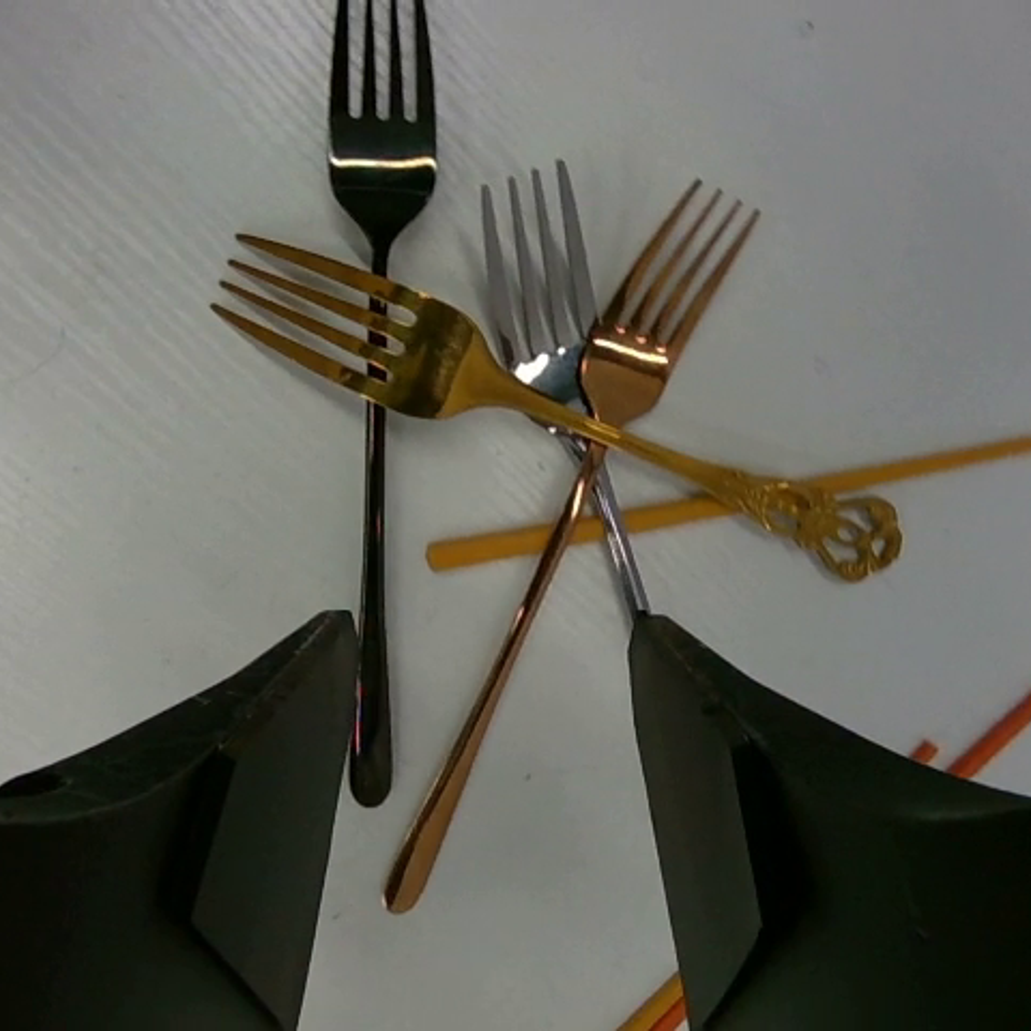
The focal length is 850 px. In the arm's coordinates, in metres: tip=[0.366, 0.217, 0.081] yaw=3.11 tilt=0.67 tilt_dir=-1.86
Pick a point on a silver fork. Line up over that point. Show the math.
Silver fork: pixel (542, 344)
Spot straight below the gripper: (436, 532)
Offset right in the image ~ 0.028 m
Offset up in the image ~ 0.048 m
Image right, in the arm's axes = (cos(yaw), sin(yaw)) = (cos(3.11), sin(3.11)) = (-1.000, 0.032)
Image up, in the arm's axes = (-sin(yaw), cos(yaw)) = (-0.032, -1.000)
Move = offset right * image right + offset up * image up = 0.028 * (-1.000, 0.032) + 0.048 * (-0.032, -1.000) = (-0.030, -0.047) m
New position = tip + move = (0.366, 0.217) + (-0.030, -0.047) = (0.336, 0.170) m
Distance to move = sqrt((-0.030)**2 + (-0.047)**2) = 0.056 m
Already lined up (within 0.02 m)? 0.056 >= 0.02, so no
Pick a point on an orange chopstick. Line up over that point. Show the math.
Orange chopstick: pixel (995, 742)
Spot straight below the gripper: (436, 532)
Offset right in the image ~ 0.178 m
Offset up in the image ~ -0.078 m
Image right, in the arm's axes = (cos(yaw), sin(yaw)) = (cos(3.11), sin(3.11)) = (-1.000, 0.032)
Image up, in the arm's axes = (-sin(yaw), cos(yaw)) = (-0.032, -1.000)
Move = offset right * image right + offset up * image up = 0.178 * (-1.000, 0.032) + (-0.078) * (-0.032, -1.000) = (-0.176, 0.084) m
New position = tip + move = (0.366, 0.217) + (-0.176, 0.084) = (0.190, 0.301) m
Distance to move = sqrt((-0.176)**2 + 0.084**2) = 0.195 m
Already lined up (within 0.02 m)? 0.195 >= 0.02, so no
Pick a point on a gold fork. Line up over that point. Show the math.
Gold fork: pixel (445, 374)
Spot straight below the gripper: (436, 532)
Offset right in the image ~ 0.001 m
Offset up in the image ~ 0.042 m
Image right, in the arm's axes = (cos(yaw), sin(yaw)) = (cos(3.11), sin(3.11)) = (-1.000, 0.032)
Image up, in the arm's axes = (-sin(yaw), cos(yaw)) = (-0.032, -1.000)
Move = offset right * image right + offset up * image up = 0.001 * (-1.000, 0.032) + 0.042 * (-0.032, -1.000) = (-0.002, -0.042) m
New position = tip + move = (0.366, 0.217) + (-0.002, -0.042) = (0.364, 0.175) m
Distance to move = sqrt((-0.002)**2 + (-0.042)**2) = 0.042 m
Already lined up (within 0.02 m)? 0.042 >= 0.02, so no
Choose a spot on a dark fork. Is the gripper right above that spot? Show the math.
Dark fork: pixel (383, 160)
Spot straight below the gripper: (436, 532)
Offset right in the image ~ -0.012 m
Offset up in the image ~ 0.089 m
Image right, in the arm's axes = (cos(yaw), sin(yaw)) = (cos(3.11), sin(3.11)) = (-1.000, 0.032)
Image up, in the arm's axes = (-sin(yaw), cos(yaw)) = (-0.032, -1.000)
Move = offset right * image right + offset up * image up = -0.012 * (-1.000, 0.032) + 0.089 * (-0.032, -1.000) = (0.009, -0.089) m
New position = tip + move = (0.366, 0.217) + (0.009, -0.089) = (0.375, 0.128) m
Distance to move = sqrt(0.009**2 + (-0.089)**2) = 0.089 m
Lined up (within 0.02 m)? 0.089 >= 0.02, so no
